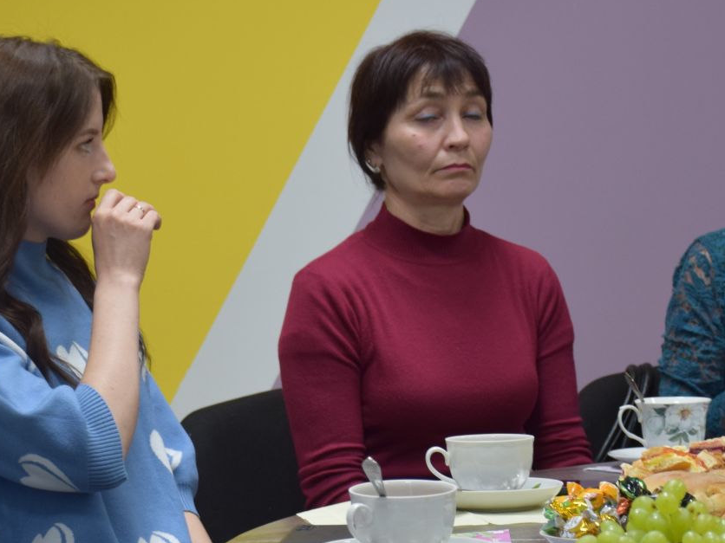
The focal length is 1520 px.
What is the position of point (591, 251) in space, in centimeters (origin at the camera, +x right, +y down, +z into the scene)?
(57, -5, 384)

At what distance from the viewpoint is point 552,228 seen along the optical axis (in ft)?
12.6

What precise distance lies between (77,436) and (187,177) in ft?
6.80

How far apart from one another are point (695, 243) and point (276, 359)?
1.30 m

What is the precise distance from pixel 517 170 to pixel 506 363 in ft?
4.36

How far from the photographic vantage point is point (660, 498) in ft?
3.95

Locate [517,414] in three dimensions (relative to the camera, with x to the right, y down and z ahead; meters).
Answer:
(0.26, 0.24, 2.59)

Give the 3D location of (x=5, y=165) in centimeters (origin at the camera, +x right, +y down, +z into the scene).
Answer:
(-51, -15, 214)

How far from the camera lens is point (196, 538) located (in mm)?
2275

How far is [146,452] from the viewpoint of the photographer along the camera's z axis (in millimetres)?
2225

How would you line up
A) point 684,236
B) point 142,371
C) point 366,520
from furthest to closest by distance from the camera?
point 684,236 > point 142,371 > point 366,520

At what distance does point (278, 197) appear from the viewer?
389 cm

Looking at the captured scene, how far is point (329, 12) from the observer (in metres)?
3.87

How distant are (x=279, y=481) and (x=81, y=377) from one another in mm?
644

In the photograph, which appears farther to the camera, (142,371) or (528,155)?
(528,155)

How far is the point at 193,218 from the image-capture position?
12.9ft

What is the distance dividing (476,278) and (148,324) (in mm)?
1423

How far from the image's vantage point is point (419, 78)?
2689mm

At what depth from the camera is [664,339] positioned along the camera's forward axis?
300 cm

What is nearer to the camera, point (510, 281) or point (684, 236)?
point (510, 281)

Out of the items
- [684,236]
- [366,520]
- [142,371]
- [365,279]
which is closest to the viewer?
[366,520]

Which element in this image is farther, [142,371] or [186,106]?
[186,106]

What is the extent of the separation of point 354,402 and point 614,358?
1462 mm
